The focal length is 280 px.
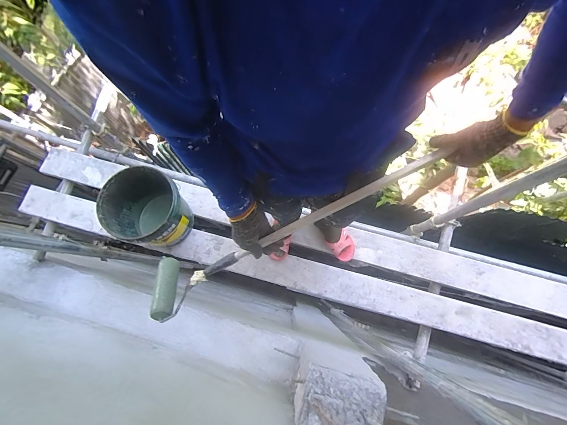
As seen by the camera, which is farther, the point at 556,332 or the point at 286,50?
the point at 556,332

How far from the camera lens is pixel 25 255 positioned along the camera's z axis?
1.45 meters

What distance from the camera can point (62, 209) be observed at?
1.45 m

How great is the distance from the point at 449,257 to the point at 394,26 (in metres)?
1.41

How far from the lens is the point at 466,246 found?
2.34 meters

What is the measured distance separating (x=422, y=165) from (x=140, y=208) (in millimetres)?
1244

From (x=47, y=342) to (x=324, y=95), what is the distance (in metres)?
1.33

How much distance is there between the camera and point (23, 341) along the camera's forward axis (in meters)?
1.01

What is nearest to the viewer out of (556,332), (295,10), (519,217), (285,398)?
(295,10)

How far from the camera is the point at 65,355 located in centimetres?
101.5

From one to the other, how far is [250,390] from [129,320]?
65.0cm

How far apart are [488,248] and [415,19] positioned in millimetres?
2577

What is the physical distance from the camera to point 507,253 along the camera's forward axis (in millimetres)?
2188

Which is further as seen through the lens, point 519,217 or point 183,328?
point 519,217

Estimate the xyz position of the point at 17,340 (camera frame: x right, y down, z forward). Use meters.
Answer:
(-0.937, 0.451, 0.998)

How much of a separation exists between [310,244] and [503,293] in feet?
3.10

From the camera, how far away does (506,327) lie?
1320mm

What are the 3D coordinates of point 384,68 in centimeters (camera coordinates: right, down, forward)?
(8.9, -12.6, 24.8)

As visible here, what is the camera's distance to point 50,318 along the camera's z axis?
1.20 m

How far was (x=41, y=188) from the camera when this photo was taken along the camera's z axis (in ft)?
4.97

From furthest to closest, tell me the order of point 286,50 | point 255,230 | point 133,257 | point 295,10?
point 133,257
point 255,230
point 286,50
point 295,10

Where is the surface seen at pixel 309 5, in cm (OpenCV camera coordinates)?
(1.7, -13.3, 18.3)

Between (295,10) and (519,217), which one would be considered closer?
(295,10)
